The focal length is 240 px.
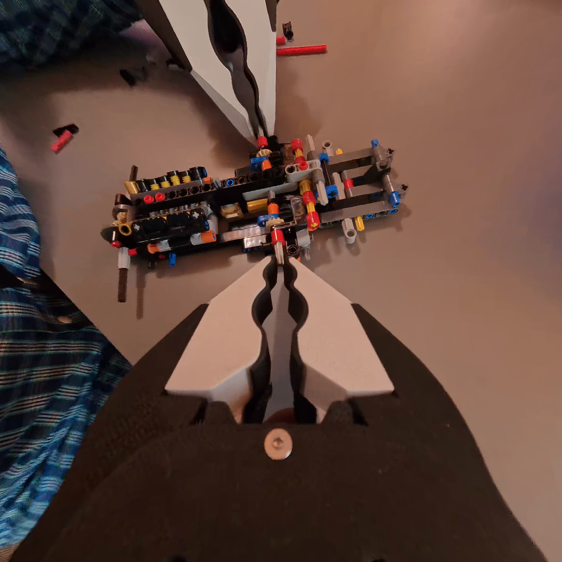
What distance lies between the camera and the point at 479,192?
16.6 centimetres

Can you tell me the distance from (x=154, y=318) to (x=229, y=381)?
0.426ft

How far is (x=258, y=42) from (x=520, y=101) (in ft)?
0.664

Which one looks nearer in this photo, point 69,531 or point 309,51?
point 69,531

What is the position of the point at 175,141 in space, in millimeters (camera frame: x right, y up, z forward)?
(-96, 128, 216)

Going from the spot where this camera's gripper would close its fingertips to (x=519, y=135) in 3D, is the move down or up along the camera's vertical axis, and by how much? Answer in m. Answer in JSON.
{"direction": "up", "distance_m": 0.093}

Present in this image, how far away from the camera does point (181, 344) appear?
77 mm

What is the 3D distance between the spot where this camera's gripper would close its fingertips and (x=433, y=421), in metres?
0.113

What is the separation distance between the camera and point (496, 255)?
0.502 ft

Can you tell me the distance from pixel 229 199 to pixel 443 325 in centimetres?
16.1

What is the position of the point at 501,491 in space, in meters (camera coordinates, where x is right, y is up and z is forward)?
(0.112, -0.107, 0.120)

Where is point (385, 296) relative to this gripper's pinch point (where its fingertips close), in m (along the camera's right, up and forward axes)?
(0.068, -0.025, 0.002)

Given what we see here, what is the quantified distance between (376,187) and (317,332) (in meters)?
0.131

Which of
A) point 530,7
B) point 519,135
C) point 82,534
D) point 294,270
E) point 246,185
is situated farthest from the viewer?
point 530,7

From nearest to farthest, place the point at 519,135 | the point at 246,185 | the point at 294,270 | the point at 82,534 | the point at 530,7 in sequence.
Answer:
1. the point at 82,534
2. the point at 294,270
3. the point at 246,185
4. the point at 519,135
5. the point at 530,7

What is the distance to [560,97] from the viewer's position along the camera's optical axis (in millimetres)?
179

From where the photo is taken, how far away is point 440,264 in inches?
6.14

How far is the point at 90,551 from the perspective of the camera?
37mm

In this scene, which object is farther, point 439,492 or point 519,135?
point 519,135

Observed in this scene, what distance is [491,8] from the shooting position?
212 millimetres

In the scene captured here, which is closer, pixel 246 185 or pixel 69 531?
pixel 69 531

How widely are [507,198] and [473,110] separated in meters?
0.081

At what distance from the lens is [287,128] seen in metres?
0.205

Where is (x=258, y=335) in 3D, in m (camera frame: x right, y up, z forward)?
(-0.008, -0.018, 0.080)

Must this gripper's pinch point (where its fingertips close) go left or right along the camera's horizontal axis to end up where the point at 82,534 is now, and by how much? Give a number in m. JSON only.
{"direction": "left", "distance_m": 0.033}

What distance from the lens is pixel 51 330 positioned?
0.185 meters

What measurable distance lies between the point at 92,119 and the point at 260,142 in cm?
19.6
